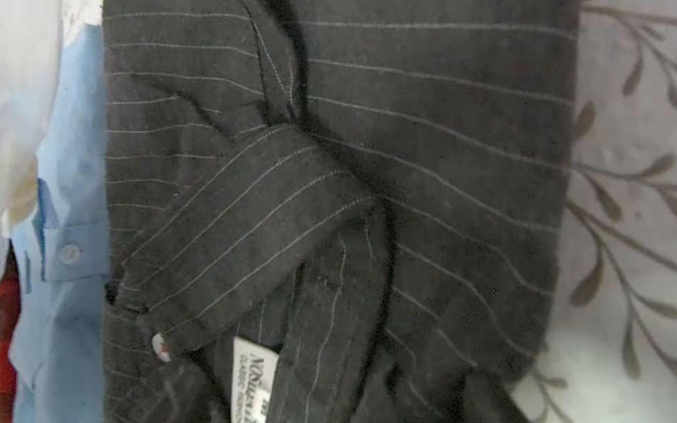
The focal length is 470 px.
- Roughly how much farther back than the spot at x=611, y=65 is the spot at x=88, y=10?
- With the spot at x=611, y=65 set to zero depth, the spot at x=88, y=10 sits at 0.237 m.
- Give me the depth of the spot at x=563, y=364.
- The camera's distance to the spot at x=563, y=364 comes out to 0.119 m.
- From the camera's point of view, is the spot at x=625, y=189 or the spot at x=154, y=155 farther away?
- Of the spot at x=154, y=155 and the spot at x=625, y=189, the one with the larger depth is the spot at x=154, y=155.
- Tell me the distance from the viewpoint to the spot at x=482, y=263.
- The spot at x=482, y=263 is at a depth of 0.115 m.
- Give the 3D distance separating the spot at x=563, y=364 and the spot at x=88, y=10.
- A straight line from the spot at x=563, y=364 to the spot at x=88, y=10 would be 0.375 m long.
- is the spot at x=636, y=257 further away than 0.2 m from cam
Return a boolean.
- False
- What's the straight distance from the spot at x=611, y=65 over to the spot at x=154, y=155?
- Between the spot at x=611, y=65 and the spot at x=154, y=155, the distance is 0.169 m.
